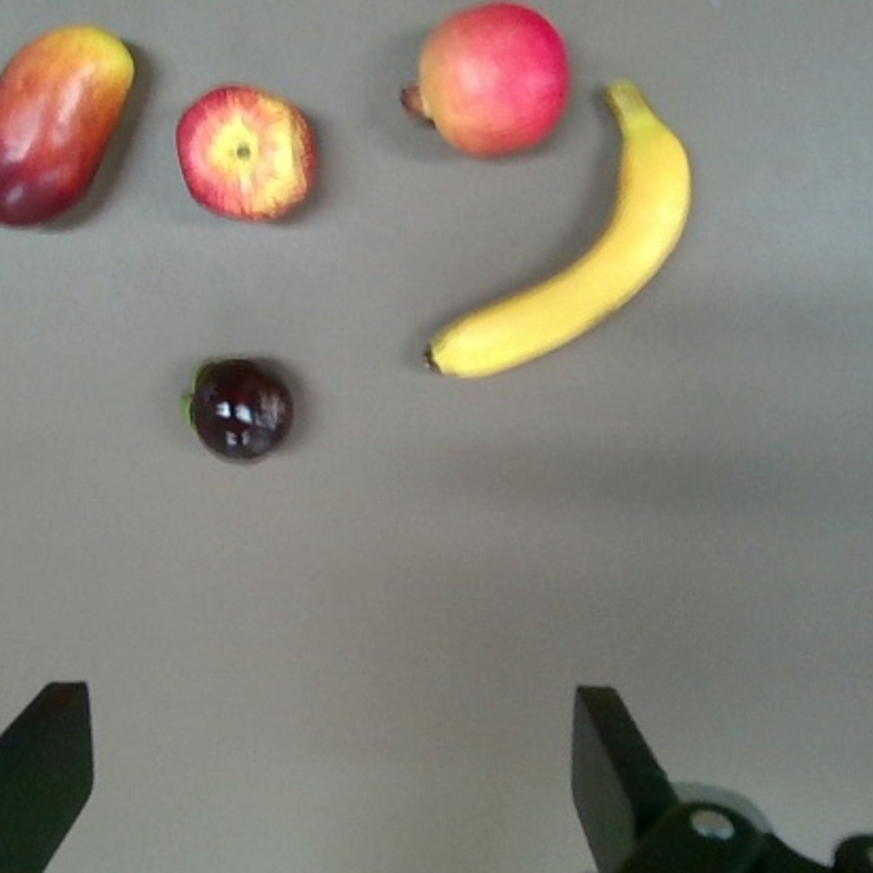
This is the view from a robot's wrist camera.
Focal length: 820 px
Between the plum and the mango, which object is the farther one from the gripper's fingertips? The mango
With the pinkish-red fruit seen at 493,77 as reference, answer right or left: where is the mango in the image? Left
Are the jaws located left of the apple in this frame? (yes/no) No
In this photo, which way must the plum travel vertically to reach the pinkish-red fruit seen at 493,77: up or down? Up
